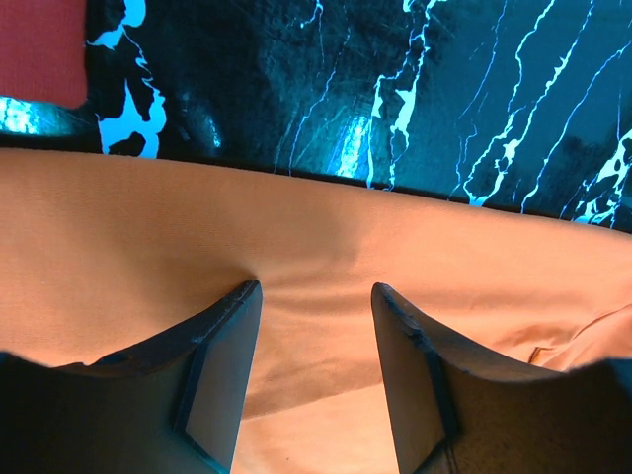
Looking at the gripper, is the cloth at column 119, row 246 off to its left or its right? left
